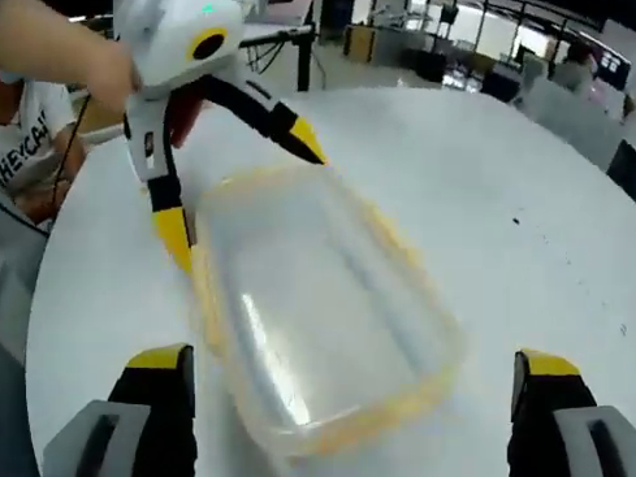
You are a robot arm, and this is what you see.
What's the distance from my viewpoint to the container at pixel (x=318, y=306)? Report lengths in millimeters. 207 millimeters, roughly.
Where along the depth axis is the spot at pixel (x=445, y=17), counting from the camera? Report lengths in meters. Looks like 2.82 meters.
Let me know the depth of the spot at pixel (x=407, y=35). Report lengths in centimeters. The spot at pixel (x=407, y=35) sits about 345 centimeters away.
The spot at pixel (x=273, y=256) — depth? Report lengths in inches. It's 9 inches away.
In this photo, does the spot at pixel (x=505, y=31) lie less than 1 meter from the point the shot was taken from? no
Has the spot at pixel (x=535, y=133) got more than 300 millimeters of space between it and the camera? yes
